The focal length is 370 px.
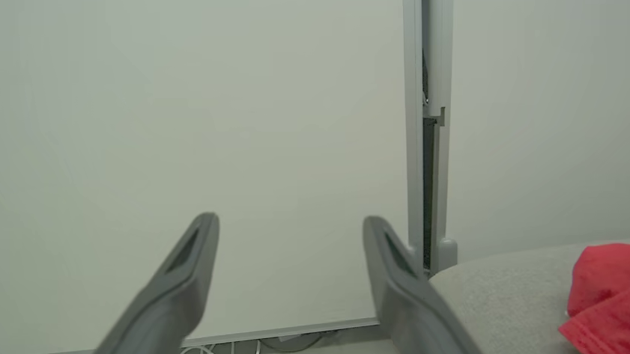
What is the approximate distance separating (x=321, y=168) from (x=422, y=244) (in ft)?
0.845

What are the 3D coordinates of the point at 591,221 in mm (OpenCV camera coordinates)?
(552, 90, 746)

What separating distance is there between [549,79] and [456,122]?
0.554ft

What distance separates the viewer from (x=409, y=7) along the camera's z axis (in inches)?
23.89

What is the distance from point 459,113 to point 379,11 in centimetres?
22.1

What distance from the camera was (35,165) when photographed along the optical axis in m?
0.622

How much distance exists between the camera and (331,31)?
0.606m

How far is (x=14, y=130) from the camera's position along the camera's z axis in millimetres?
603

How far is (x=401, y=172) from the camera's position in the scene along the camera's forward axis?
682mm

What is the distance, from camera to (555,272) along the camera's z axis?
0.397m

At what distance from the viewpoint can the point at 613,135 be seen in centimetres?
69.4

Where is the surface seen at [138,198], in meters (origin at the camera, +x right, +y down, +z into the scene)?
(-0.323, 0.039, 0.652)

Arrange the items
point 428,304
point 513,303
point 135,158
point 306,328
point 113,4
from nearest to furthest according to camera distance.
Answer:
point 428,304 → point 513,303 → point 113,4 → point 135,158 → point 306,328

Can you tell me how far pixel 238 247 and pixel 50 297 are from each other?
0.407m

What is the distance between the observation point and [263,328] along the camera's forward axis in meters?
0.752

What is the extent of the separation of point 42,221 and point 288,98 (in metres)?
0.514

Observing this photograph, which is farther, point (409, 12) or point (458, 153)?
point (458, 153)

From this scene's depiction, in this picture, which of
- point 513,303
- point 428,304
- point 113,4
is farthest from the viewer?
point 113,4

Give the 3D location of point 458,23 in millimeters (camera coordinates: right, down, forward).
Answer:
(229, -247, 621)

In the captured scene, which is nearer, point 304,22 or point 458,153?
point 304,22

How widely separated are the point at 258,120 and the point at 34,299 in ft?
1.947

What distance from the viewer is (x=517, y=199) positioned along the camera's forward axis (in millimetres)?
721
